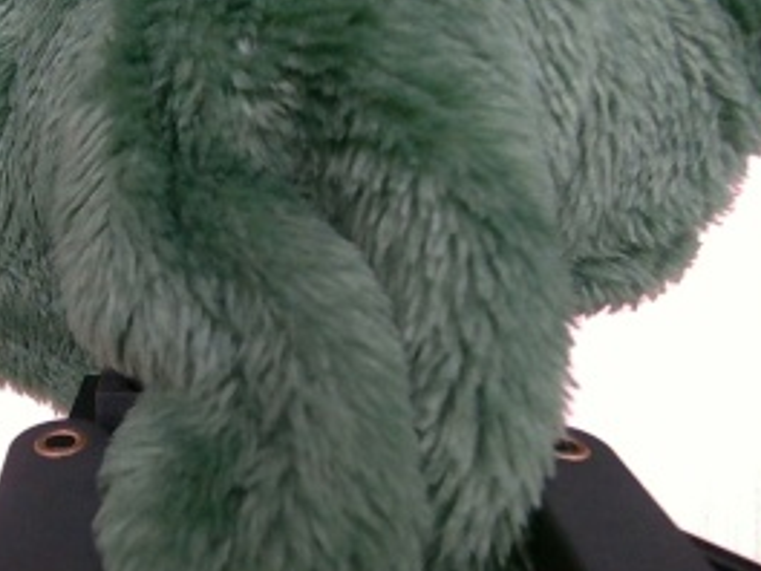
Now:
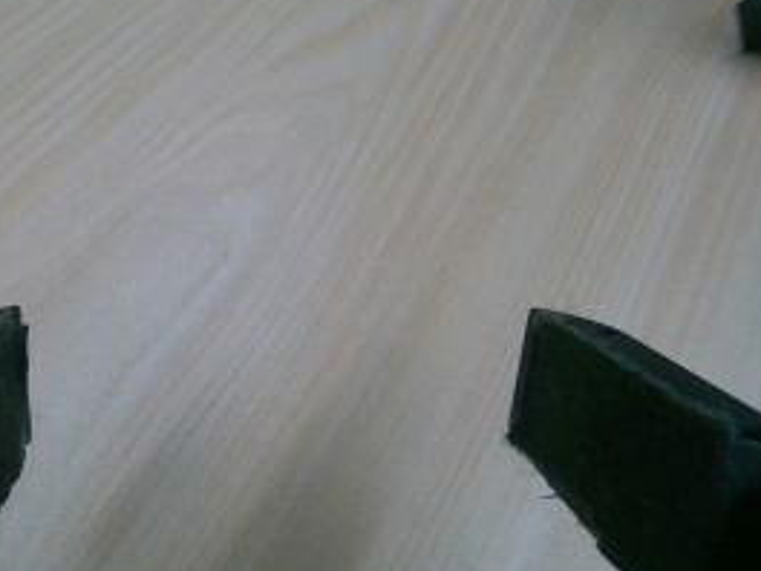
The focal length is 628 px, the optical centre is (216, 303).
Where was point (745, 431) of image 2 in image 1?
on the gripper
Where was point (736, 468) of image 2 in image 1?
on the gripper
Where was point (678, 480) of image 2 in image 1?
on the gripper
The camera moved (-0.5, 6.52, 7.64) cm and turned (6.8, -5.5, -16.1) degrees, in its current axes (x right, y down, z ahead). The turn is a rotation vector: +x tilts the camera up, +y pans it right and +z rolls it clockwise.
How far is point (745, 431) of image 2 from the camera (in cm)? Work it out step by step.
In image 1: it moves with the camera, so can't triangulate
Depth ≈ 6.3 cm
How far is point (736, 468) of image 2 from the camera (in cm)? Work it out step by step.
In image 1: it moves with the camera, so can't triangulate
Depth ≈ 6.2 cm
